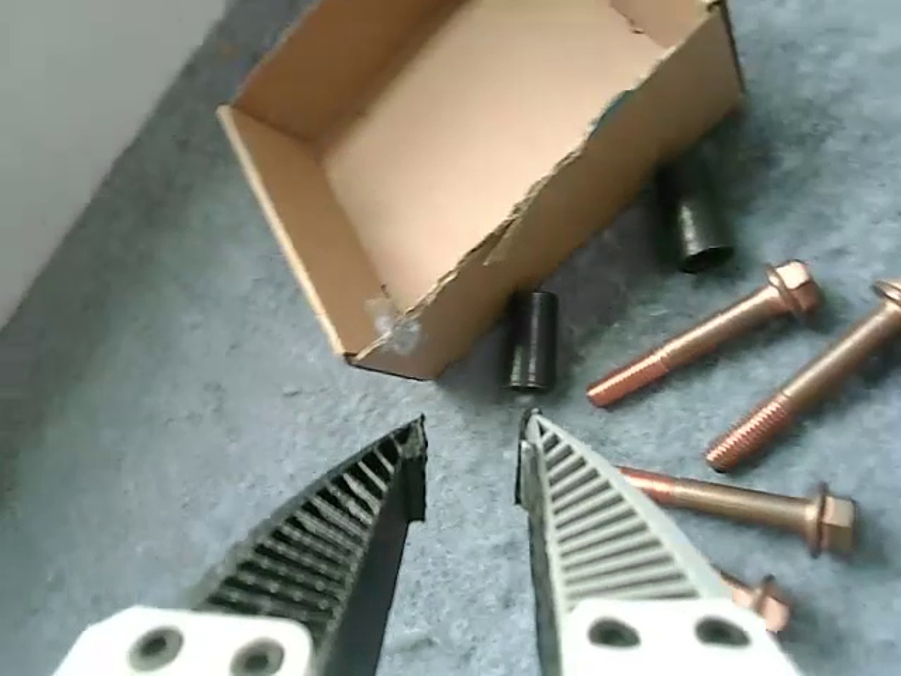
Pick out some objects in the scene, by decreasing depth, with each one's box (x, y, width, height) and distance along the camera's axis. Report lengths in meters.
- cardboard box: [218, 0, 524, 379], 0.286 m
- black cylinder: [507, 292, 52, 100], 0.222 m
- black cylinder: [656, 154, 79, 119], 0.198 m
- copper flange bolt: [587, 261, 234, 146], 0.182 m
- copper flange bolt: [707, 280, 194, 192], 0.177 m
- copper flange bolt: [718, 570, 73, 64], 0.169 m
- copper flange bolt: [619, 468, 237, 88], 0.163 m

